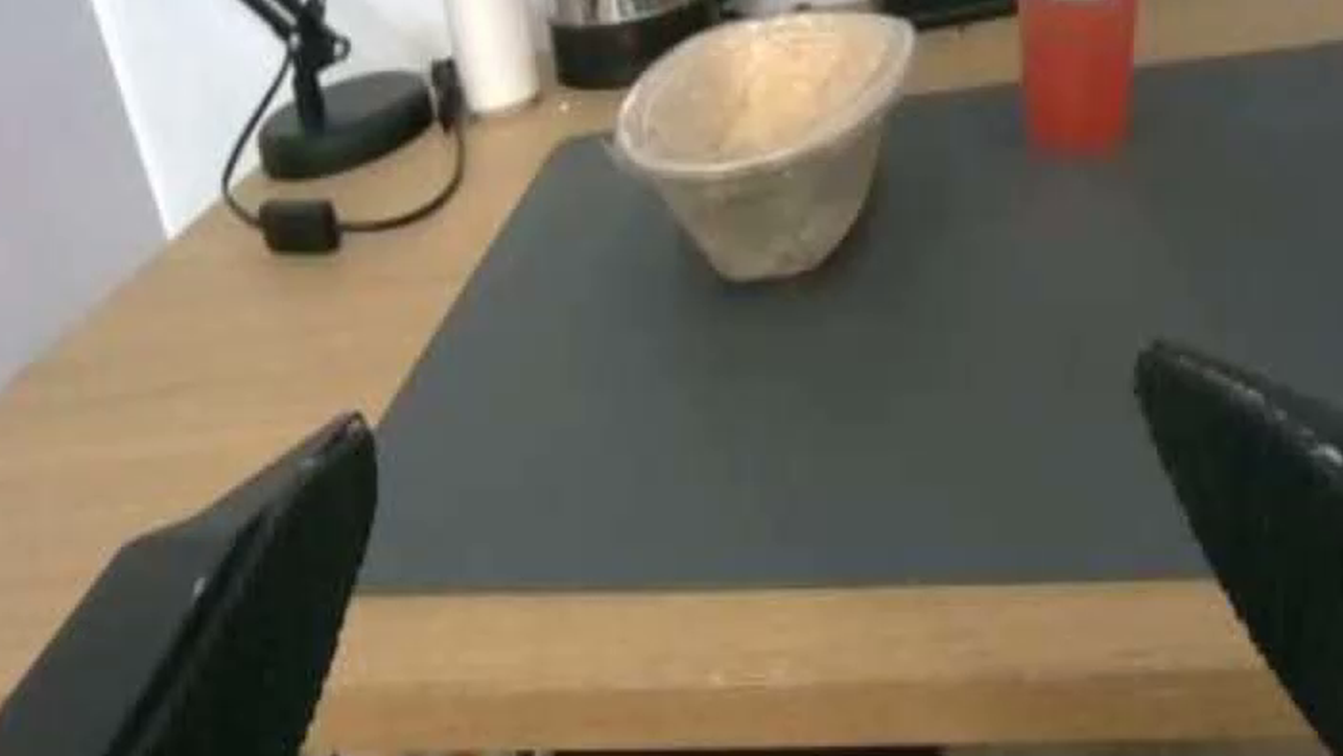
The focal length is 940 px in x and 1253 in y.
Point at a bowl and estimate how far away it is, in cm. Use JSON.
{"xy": [720, 102], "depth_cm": 55.3}
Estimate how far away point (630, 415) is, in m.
0.404
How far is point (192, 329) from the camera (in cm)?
56.2
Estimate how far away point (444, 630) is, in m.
0.320
